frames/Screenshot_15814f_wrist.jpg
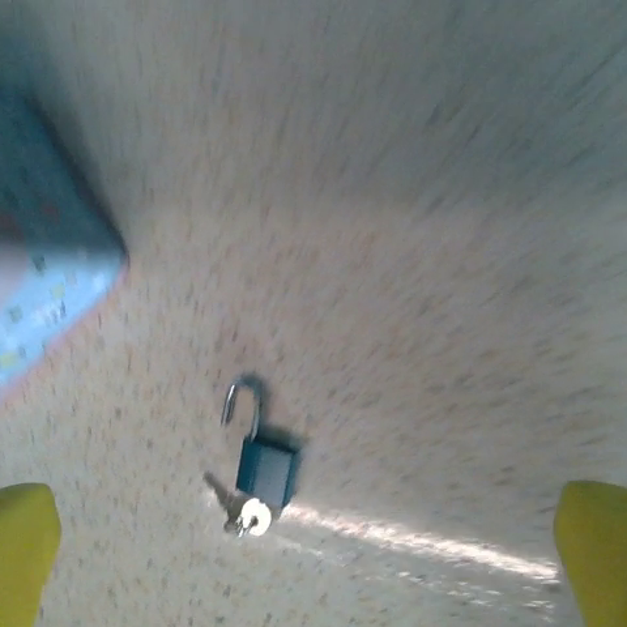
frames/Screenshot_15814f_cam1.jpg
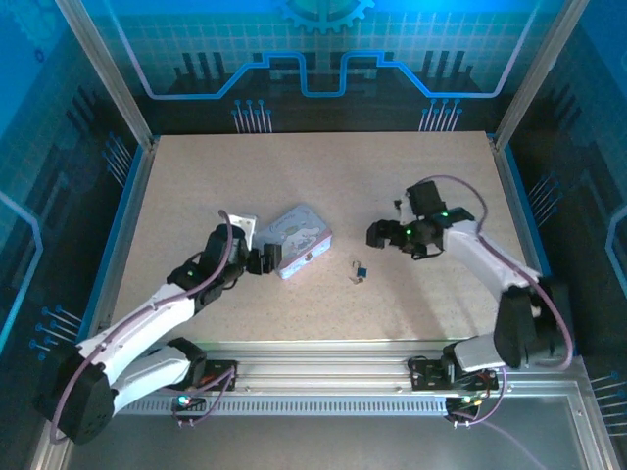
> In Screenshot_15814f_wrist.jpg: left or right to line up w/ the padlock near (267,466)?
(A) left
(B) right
A
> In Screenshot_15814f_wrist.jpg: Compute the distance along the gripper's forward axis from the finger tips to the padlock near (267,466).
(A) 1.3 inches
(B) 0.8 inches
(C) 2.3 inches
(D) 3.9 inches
D
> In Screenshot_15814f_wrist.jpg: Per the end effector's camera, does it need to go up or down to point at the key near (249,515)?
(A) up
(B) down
B
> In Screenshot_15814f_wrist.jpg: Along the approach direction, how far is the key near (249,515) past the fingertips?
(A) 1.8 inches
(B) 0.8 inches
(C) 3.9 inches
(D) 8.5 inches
C
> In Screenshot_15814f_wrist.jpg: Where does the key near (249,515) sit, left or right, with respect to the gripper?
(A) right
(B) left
B
